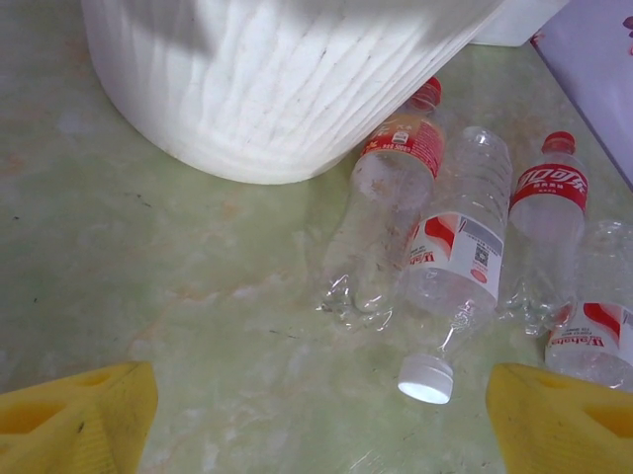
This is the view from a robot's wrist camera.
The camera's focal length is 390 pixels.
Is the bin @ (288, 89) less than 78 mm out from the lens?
no
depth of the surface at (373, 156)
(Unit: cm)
28 cm
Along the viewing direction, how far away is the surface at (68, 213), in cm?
22 cm
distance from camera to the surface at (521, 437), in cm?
8 cm
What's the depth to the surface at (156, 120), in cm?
23 cm
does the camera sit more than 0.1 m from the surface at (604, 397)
no
